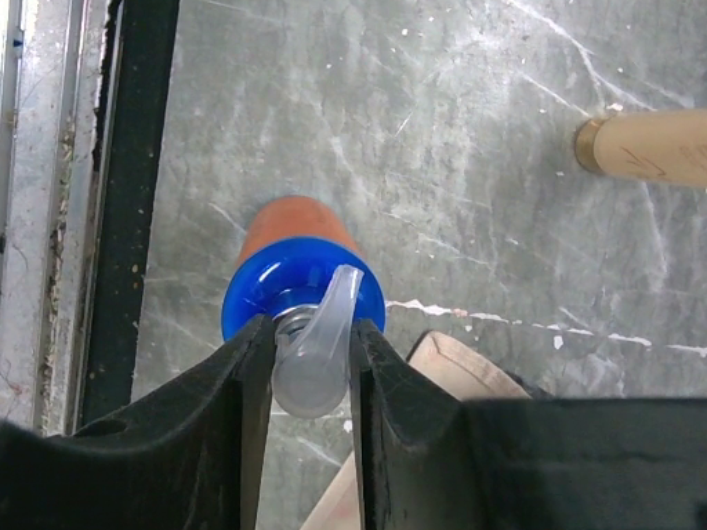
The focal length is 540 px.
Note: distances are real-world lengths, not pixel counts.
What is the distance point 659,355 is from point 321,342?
12.01 inches

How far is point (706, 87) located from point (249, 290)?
299 mm

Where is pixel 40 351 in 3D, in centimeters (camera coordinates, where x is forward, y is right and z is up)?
(30.7, -18.1, -5.0)

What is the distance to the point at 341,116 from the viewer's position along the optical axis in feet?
0.970

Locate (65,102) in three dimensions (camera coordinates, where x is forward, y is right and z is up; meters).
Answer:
(0.276, -0.150, 0.085)

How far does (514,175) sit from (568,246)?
0.185 ft

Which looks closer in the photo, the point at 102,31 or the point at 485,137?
the point at 102,31

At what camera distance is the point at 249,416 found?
0.309 feet

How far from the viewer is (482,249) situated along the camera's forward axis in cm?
32.5

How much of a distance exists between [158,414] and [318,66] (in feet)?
0.810

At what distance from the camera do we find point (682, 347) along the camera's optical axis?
0.359m

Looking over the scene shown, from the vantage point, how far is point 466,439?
4.2 centimetres

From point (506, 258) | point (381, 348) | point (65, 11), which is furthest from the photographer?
point (506, 258)

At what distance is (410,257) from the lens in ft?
1.050

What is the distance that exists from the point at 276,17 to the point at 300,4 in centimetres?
1.4

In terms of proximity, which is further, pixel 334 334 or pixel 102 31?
pixel 102 31

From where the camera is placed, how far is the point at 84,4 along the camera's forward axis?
26.6 cm

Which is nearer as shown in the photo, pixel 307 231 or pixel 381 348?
pixel 381 348

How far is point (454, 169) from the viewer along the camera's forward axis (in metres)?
0.311

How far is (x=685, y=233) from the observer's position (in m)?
0.339

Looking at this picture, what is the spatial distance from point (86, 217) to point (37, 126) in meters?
0.053

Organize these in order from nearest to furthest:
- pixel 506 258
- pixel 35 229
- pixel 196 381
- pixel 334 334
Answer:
pixel 196 381 < pixel 334 334 < pixel 35 229 < pixel 506 258

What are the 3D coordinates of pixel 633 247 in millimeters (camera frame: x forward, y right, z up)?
(337, 171, 11)
